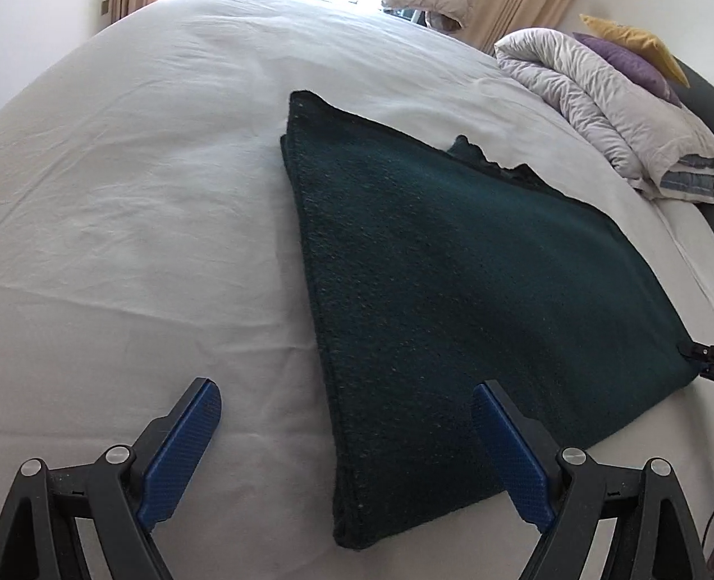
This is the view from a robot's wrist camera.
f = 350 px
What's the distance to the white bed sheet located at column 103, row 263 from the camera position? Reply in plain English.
Seen from the camera, the white bed sheet located at column 103, row 263 lies at a depth of 13.7 centimetres.

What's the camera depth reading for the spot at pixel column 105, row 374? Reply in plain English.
Judging by eye, the spot at pixel column 105, row 374 is 11.1 centimetres from the camera.

